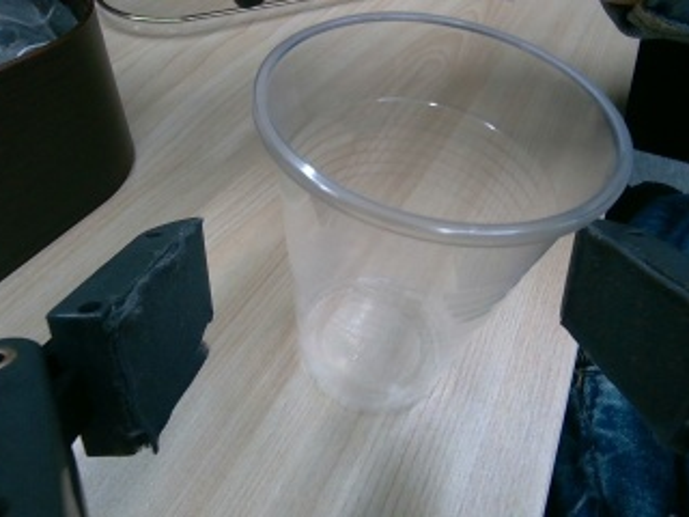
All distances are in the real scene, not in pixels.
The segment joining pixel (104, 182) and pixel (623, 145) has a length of 17.5 cm.
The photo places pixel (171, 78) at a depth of 25.1 cm.
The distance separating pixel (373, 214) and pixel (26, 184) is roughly 13.8 cm.
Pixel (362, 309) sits 9.6 cm from the camera.
